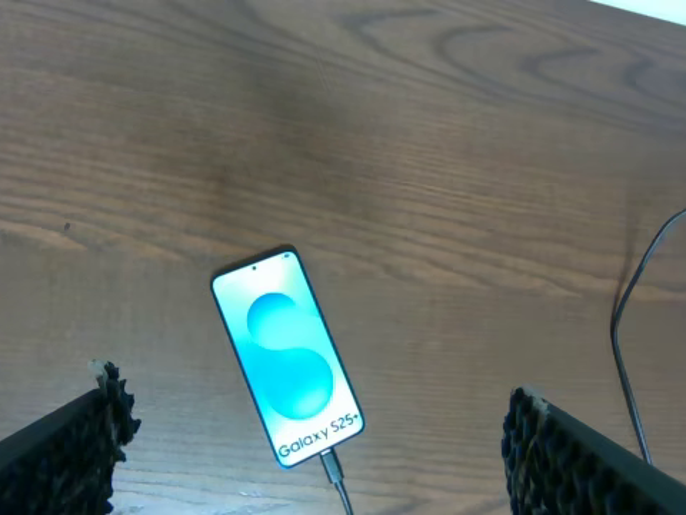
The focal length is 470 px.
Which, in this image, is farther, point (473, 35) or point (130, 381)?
point (473, 35)

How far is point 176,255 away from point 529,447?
32.4 cm

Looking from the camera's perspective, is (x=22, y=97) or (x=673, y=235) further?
(x=673, y=235)

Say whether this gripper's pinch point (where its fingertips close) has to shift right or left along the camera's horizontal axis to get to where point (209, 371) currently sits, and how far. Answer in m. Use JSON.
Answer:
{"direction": "left", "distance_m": 0.098}

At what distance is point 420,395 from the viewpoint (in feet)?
1.309

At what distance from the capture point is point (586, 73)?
53.0 cm

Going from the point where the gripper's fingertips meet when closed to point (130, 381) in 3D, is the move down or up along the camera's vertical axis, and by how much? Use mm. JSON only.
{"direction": "down", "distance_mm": 59}

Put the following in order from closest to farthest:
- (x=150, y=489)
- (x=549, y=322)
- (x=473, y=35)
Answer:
(x=150, y=489), (x=549, y=322), (x=473, y=35)

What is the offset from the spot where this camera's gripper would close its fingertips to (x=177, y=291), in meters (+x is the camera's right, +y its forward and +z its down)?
(-0.124, 0.264, -0.007)

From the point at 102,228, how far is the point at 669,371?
0.547 m

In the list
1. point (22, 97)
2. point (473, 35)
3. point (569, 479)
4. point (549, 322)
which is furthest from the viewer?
point (473, 35)

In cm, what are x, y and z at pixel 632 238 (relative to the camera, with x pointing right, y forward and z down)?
(30.2, 49.9, -2.0)

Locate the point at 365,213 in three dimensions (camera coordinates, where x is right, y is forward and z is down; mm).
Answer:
(19, 418, -39)

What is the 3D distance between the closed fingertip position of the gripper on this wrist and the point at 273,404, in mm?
277

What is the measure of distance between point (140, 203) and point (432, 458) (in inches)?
12.53

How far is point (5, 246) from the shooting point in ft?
1.085

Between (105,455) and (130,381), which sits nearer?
(105,455)

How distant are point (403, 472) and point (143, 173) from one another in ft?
1.062

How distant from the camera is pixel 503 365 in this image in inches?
16.80

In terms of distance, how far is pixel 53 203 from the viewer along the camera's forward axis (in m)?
0.346

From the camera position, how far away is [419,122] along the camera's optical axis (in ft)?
1.490

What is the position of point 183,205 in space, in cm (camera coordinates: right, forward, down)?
(-13.1, 37.4, -4.3)

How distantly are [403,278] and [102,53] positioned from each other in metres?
0.322

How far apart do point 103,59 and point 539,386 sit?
1.573 feet

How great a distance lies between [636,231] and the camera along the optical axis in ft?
1.650

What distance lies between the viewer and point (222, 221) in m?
0.380

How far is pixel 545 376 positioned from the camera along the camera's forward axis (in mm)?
437
